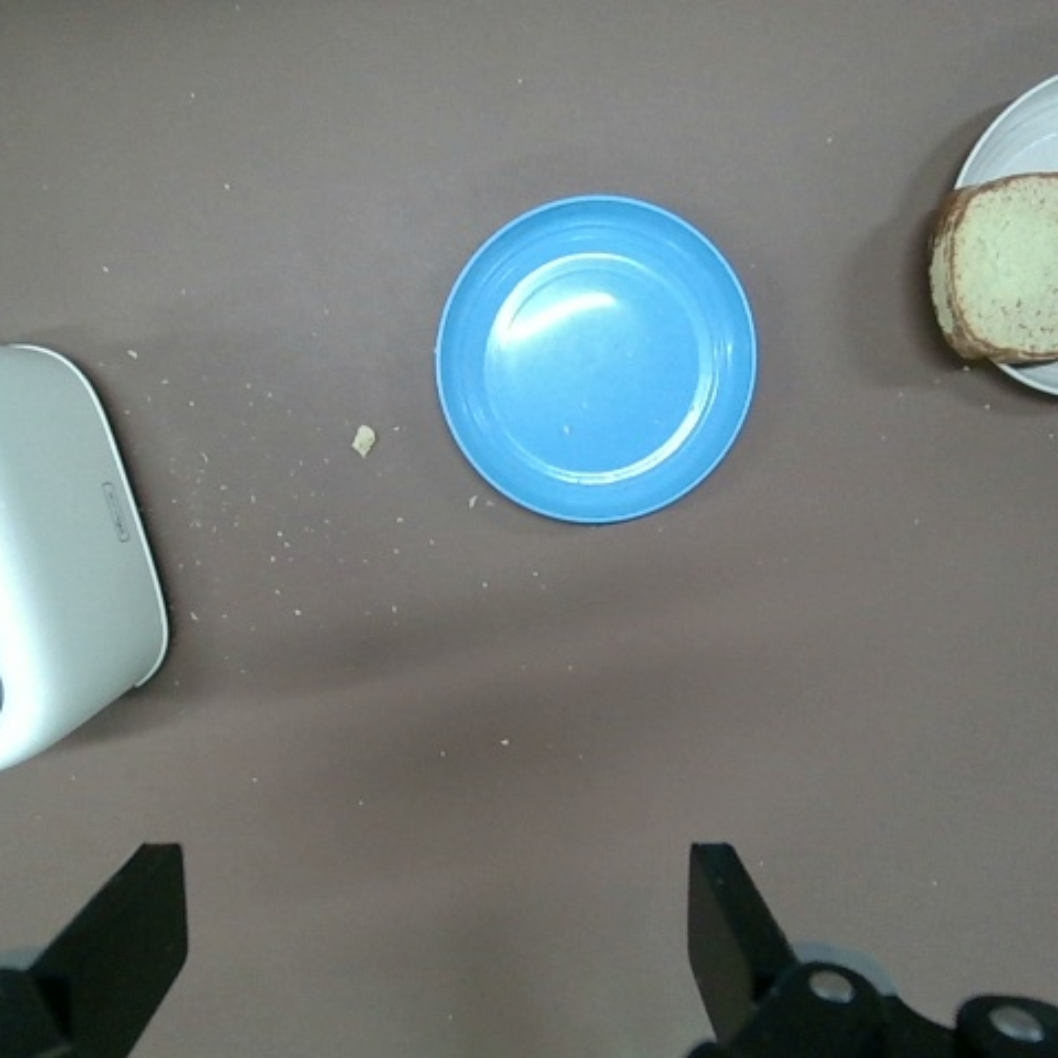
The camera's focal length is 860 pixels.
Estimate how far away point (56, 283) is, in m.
0.539
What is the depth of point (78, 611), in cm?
45.0
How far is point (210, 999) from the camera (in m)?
0.618
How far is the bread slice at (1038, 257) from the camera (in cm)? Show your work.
Actual size ≈ 11.0 cm
Edges: (1038, 173), (1038, 360)
Size in pixels = 360 - 173 = 187 px
Depth = focal length * actual size / size in pixels = 860 * 11.0 / 187 = 50.6 cm
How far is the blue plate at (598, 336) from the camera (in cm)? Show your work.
Actual size ≈ 19.9 cm
Edges: (596, 197), (596, 521)
Size in pixels = 521 - 197 = 324 px
Depth = focal length * actual size / size in pixels = 860 * 19.9 / 324 = 52.8 cm
